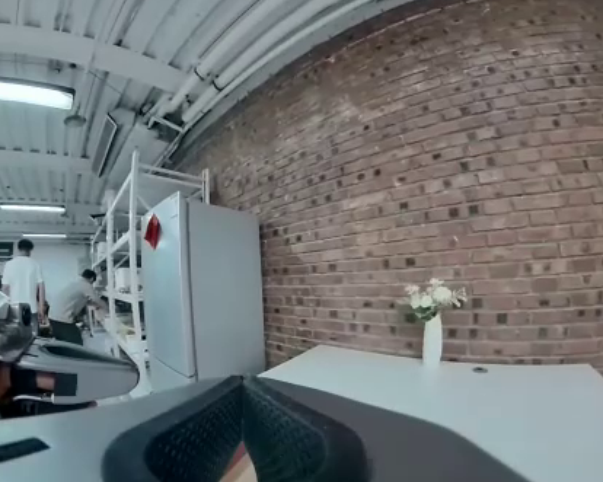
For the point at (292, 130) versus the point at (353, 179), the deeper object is the point at (292, 130).
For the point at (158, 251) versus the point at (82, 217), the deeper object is the point at (82, 217).
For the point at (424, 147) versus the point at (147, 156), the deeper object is the point at (147, 156).
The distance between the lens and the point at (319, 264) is 45.7 in.
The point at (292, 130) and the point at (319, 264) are 32.5 in apart.
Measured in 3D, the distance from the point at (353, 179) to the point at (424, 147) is 13.8 in.
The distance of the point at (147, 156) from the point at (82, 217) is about 134.0 in.
